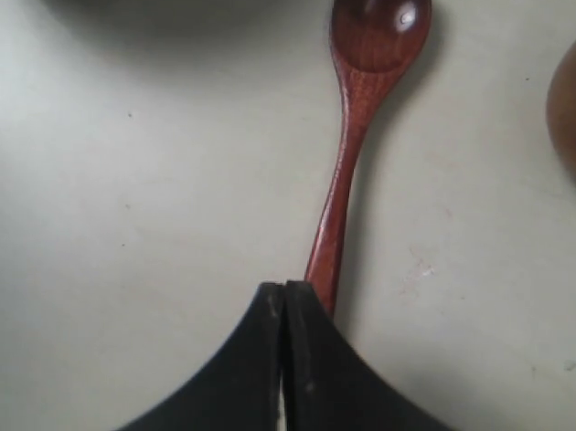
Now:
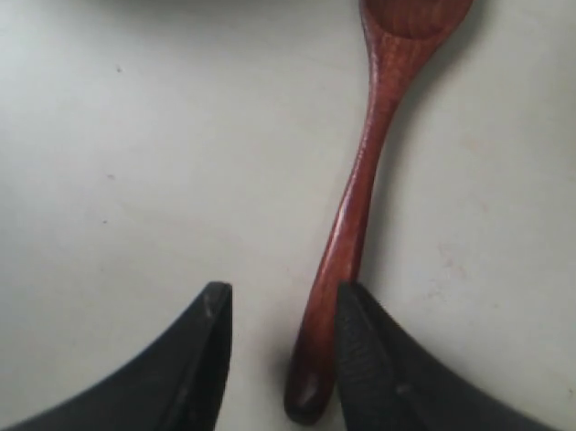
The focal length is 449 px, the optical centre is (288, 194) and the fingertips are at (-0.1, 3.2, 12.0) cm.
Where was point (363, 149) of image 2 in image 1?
[338, 169]
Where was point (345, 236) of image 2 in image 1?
[326, 243]
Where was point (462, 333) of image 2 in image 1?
[434, 323]
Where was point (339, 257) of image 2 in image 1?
[322, 263]
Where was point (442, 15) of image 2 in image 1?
[401, 50]
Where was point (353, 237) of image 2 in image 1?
[333, 245]
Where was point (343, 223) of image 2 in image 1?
[324, 232]
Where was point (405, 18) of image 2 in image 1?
[371, 54]
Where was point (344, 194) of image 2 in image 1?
[324, 208]
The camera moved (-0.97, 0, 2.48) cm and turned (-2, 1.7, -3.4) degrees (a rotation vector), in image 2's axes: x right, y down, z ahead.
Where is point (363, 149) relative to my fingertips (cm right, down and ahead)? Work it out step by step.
Match in image 1: (338, 169)
Lens distortion: small
With the camera's turn undone = (338, 169) rotated by (2, -1.7, 3.4) degrees = (327, 156)
Disparity in x = 327 - 363 = -36 px
Pixels from centre = 327 - 288 = 39 px
Depth = (focal length · move right - pixels from centre · move ahead) / disparity = (449 · (-0.97) - 39 · 2.48) / (-36) = (-435.53 - 96.72) / (-36) = -532.25 / (-36) = 14.8 cm
Right of the camera = (x - centre x) · depth / focal length = (363 - 288) · 14.8 / 449 = 2.5 cm
Down from the camera = (y - centre y) · depth / focal length = (149 - 194) · 14.8 / 449 = -1.5 cm
From the fingertips = (right, down, depth) - fingertips = (2.5, -1.5, 14.8) - (-0.1, 3.2, 12.0) = (2.6, -4.7, 2.8) cm
Is that point where the fingertips would close? no
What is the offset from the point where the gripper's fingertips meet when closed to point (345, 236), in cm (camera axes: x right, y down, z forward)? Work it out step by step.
Match in image 1: (326, 243)
Lens distortion: small
With the camera's turn undone = (326, 243) rotated by (2, -1.7, 3.4) degrees = (310, 229)
Disparity in x = 310 - 345 = -35 px
Pixels from centre = 310 - 288 = 22 px
Depth = (focal length · move right - pixels from centre · move ahead) / disparity = (449 · (-0.97) - 22 · 2.48) / (-35) = (-435.53 - 54.56) / (-35) = -490.09 / (-35) = 14.0 cm
Right of the camera = (x - centre x) · depth / focal length = (345 - 288) · 14.0 / 449 = 1.8 cm
Down from the camera = (y - centre y) · depth / focal length = (236 - 194) · 14.0 / 449 = 1.3 cm
From the fingertips = (right, down, depth) - fingertips = (1.8, 1.3, 14.0) - (-0.1, 3.2, 12.0) = (1.9, -1.9, 2.0) cm
Is that point where the fingertips would close? no
